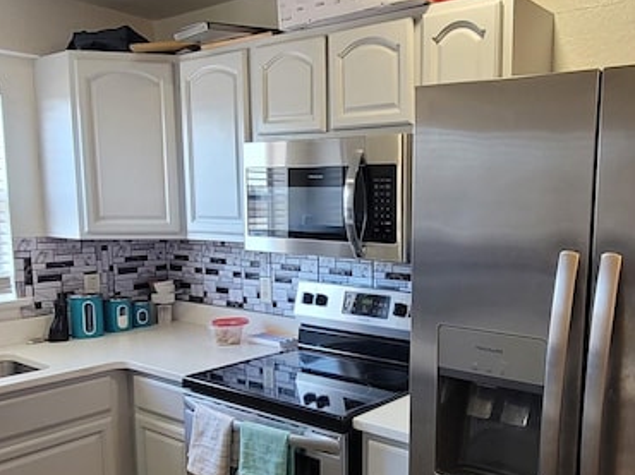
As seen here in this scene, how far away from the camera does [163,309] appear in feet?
10.7

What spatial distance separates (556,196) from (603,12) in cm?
106

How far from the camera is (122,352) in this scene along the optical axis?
2.66 metres

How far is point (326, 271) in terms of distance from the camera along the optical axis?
2.62 meters

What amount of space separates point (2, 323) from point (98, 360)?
23.7 inches

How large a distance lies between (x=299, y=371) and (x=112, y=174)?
1.23m

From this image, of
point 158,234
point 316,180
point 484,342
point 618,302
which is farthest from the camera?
point 158,234

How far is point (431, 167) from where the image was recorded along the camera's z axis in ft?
4.37

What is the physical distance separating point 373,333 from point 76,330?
1.44 m

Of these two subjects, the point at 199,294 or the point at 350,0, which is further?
the point at 199,294

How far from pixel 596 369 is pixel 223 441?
1.32 metres

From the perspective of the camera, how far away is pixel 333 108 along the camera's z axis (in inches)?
86.6

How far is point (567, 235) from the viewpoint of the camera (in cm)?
112

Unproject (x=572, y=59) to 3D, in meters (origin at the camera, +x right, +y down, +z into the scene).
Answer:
(0.82, -0.57, 1.96)

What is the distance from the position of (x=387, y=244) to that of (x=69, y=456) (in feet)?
4.79

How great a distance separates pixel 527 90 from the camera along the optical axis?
1.18 metres

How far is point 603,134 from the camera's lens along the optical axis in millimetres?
1071

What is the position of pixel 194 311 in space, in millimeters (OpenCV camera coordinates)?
(-603, 379, 3230)

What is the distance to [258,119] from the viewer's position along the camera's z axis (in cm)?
247

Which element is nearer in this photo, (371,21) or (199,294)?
(371,21)

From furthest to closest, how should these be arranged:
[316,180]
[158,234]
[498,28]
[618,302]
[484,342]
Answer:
[158,234], [316,180], [498,28], [484,342], [618,302]

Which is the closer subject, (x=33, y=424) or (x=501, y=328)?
(x=501, y=328)

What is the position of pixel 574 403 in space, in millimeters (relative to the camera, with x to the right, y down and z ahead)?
(481, 312, 1094)
